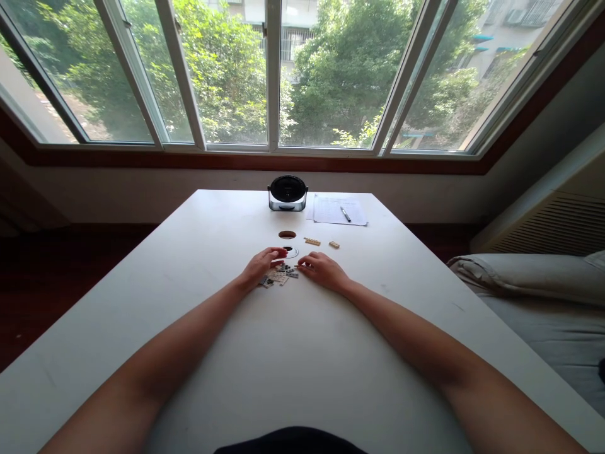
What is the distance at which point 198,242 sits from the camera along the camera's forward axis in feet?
1.959

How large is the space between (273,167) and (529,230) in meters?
1.978

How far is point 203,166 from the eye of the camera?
54.95 inches

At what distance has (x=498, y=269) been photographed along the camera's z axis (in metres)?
1.031

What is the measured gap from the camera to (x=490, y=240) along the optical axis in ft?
6.145

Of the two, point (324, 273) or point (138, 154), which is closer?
point (324, 273)

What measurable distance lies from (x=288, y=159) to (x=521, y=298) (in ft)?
5.088

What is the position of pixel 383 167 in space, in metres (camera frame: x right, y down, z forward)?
(0.565, -0.559, 1.446)

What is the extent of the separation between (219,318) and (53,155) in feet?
7.182

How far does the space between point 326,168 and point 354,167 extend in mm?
196

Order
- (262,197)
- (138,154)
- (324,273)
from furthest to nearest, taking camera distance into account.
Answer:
(138,154) → (262,197) → (324,273)

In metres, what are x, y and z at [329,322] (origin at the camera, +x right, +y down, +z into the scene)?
(0.051, 0.250, 0.395)

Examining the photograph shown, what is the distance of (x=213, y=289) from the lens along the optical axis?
47.4 centimetres

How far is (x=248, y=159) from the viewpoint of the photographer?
1298 millimetres

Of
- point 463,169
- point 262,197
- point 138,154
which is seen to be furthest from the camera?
point 463,169

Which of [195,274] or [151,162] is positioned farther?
[151,162]

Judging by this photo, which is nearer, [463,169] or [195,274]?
[195,274]

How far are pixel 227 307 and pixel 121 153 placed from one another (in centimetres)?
170.2

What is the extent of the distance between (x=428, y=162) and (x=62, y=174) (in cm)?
292.0

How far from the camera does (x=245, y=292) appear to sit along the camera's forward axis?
42.8cm

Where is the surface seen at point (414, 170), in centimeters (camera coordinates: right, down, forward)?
(84.2, -56.4, 155.7)

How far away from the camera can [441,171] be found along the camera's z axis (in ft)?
5.411

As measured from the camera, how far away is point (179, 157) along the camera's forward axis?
1.289 metres
